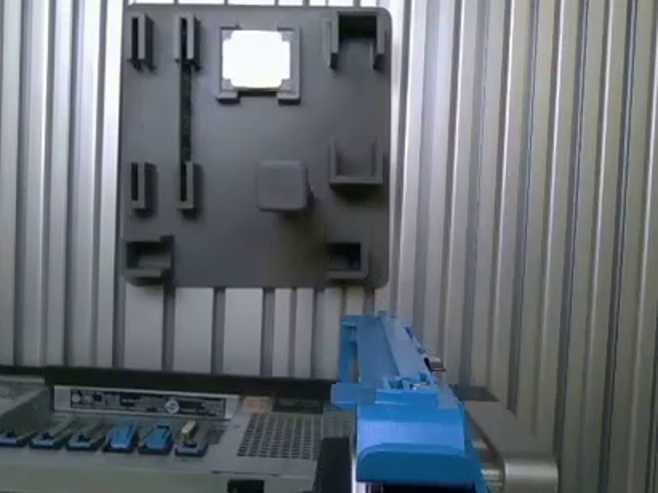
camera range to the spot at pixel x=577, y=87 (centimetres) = 51.6
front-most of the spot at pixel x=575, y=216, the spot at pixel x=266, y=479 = spot at pixel x=266, y=479
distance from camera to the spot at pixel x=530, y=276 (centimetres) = 50.7
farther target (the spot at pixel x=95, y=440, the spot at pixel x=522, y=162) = spot at pixel x=522, y=162
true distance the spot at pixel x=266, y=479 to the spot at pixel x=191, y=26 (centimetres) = 33.5
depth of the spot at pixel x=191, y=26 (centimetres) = 48.3
